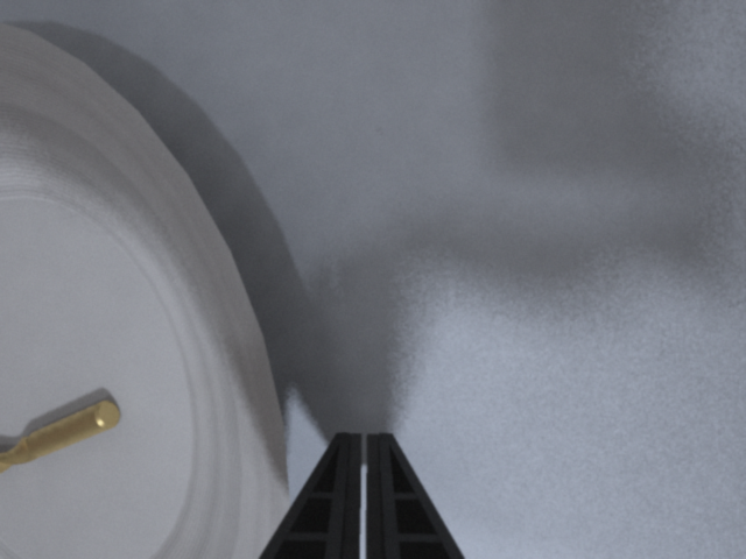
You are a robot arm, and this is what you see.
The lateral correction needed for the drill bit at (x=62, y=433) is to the left.
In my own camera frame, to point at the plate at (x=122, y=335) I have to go up.
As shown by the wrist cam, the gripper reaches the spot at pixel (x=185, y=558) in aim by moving down.
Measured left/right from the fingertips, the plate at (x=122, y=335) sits 6.0 cm to the left.
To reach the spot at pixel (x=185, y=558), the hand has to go left.
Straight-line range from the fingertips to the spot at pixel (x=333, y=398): 1.8 cm.
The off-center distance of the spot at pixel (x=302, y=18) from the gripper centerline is 1.2 cm to the left.
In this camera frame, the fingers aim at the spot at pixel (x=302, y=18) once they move up.
